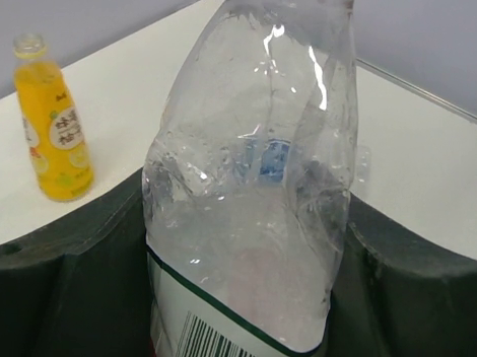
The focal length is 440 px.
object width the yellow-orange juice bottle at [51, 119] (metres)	0.054
